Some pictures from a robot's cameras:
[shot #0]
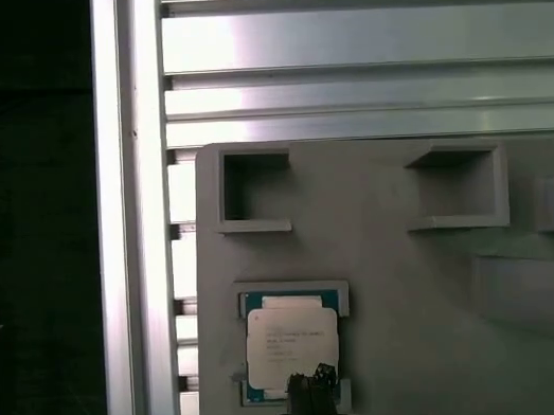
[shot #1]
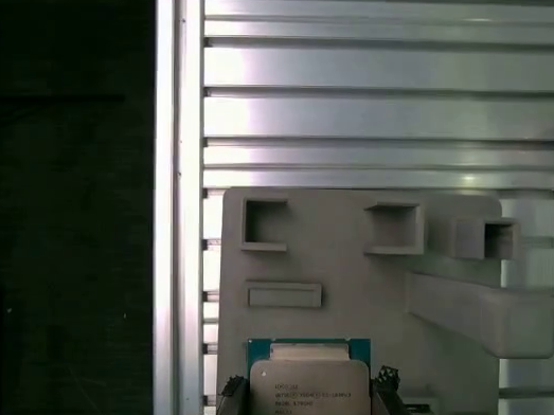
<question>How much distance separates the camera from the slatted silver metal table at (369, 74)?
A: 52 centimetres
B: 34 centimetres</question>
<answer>B</answer>
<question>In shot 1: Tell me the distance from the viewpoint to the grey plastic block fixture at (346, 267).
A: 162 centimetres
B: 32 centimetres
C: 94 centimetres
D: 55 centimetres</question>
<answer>B</answer>
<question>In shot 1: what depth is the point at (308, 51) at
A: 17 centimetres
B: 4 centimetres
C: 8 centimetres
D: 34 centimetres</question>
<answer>D</answer>
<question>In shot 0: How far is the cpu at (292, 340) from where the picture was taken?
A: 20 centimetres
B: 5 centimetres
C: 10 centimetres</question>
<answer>A</answer>
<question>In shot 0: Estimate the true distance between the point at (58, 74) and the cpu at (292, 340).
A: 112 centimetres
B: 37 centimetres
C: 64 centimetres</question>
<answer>A</answer>
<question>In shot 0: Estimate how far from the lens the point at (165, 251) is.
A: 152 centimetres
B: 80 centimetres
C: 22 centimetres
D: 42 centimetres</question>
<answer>C</answer>
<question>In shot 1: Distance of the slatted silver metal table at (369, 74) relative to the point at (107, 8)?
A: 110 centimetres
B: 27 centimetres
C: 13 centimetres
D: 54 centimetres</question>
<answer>A</answer>
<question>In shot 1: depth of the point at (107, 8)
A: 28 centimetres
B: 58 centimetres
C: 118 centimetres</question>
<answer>C</answer>
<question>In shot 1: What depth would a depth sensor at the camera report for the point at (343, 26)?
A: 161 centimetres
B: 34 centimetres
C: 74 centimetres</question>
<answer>B</answer>
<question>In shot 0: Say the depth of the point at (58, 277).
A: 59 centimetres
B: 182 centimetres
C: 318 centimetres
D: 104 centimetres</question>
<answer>D</answer>
